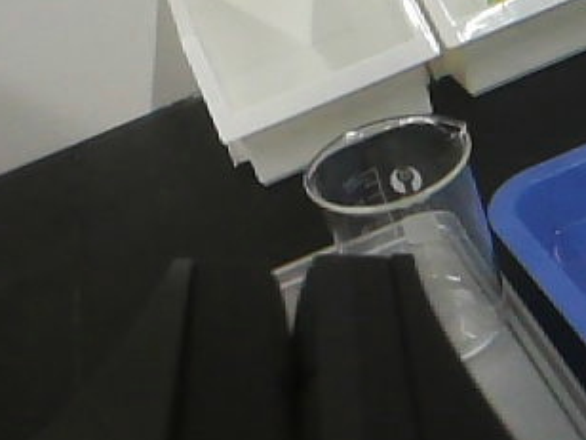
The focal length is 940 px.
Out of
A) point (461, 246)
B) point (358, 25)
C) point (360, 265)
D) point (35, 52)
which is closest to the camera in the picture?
point (360, 265)

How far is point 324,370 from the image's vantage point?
0.091 metres

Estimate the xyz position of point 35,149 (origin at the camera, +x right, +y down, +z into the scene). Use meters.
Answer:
(-0.227, -0.062, 0.820)

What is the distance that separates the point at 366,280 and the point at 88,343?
1.580 feet

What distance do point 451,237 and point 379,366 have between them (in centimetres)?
32.6

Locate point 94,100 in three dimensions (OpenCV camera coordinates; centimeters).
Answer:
(-17.4, -10.5, 80.9)

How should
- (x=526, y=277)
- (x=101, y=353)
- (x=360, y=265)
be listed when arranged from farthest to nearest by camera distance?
(x=101, y=353)
(x=526, y=277)
(x=360, y=265)

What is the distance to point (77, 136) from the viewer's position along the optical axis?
822 mm

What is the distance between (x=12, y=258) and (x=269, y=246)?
21.5cm

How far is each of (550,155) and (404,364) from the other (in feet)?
1.603

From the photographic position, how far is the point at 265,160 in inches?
24.92

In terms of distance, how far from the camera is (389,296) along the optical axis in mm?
106

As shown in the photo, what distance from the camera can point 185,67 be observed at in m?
0.810

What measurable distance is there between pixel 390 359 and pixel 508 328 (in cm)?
36.8

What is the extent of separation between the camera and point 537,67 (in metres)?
0.641

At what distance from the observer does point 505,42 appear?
2.036 ft

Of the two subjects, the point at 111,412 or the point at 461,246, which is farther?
the point at 461,246

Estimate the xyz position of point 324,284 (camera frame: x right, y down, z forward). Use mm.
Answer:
(4, 7, 107)

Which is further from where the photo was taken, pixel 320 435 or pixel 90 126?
pixel 90 126

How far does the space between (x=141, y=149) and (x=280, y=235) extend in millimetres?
219

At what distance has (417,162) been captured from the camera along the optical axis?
0.449 m

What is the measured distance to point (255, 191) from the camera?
645mm

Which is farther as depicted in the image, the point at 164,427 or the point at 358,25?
the point at 358,25
